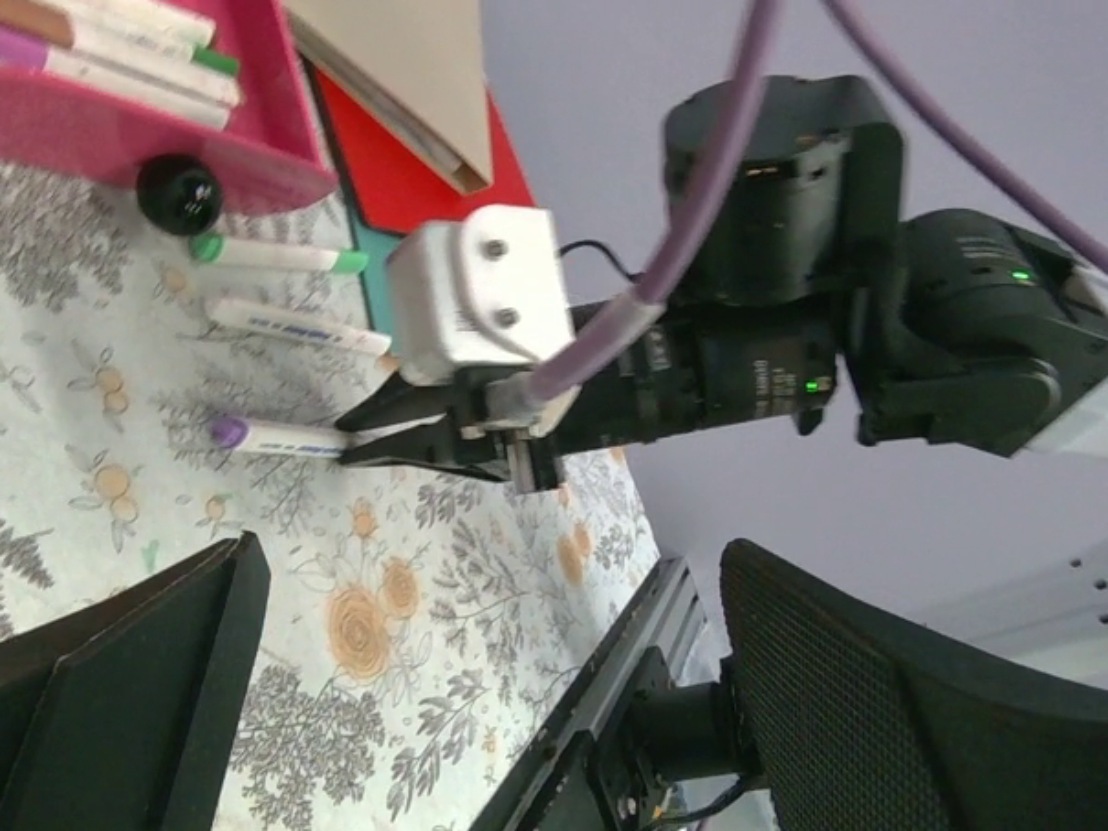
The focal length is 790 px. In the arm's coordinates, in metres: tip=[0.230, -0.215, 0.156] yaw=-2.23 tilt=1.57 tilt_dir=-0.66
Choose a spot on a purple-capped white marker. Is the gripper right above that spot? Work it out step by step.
Purple-capped white marker: pixel (259, 438)
Spot straight below the gripper: (21, 703)
Gap right in the image ≈ 0.047 m
Gap up in the image ≈ 0.124 m
Image right, in the arm's axes = (cos(yaw), sin(yaw)) = (cos(-2.23), sin(-2.23)) = (-0.612, -0.790)
Image up, in the arm's axes = (-sin(yaw), cos(yaw)) = (0.790, -0.612)
Move = gap right · image right + gap up · image up = 0.047 · (-0.612, -0.790) + 0.124 · (0.790, -0.612) = (0.069, -0.113) m
Goal = tip + move = (0.230, -0.215) + (0.069, -0.113) = (0.299, -0.328) m
Distance to move = √(0.069² + (-0.113)²) = 0.132 m
Lined up (within 0.02 m)? 0.132 ≥ 0.02, so no
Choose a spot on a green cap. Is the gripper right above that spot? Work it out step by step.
Green cap: pixel (206, 55)
Spot straight below the gripper: (21, 703)
Gap right in the image ≈ -0.046 m (measured in the arm's xy plane; from this camera angle, the point appears right of the landing spot)
Gap up in the image ≈ 0.263 m
Image right, in the arm's axes = (cos(yaw), sin(yaw)) = (cos(-2.23), sin(-2.23)) = (-0.612, -0.790)
Image up, in the arm's axes = (-sin(yaw), cos(yaw)) = (0.790, -0.612)
Move = gap right · image right + gap up · image up = -0.046 · (-0.612, -0.790) + 0.263 · (0.790, -0.612) = (0.236, -0.125) m
Goal = tip + move = (0.230, -0.215) + (0.236, -0.125) = (0.466, -0.340) m
Distance to move = √(0.236² + (-0.125)²) = 0.267 m
Lined up (within 0.02 m)? 0.267 ≥ 0.02, so no
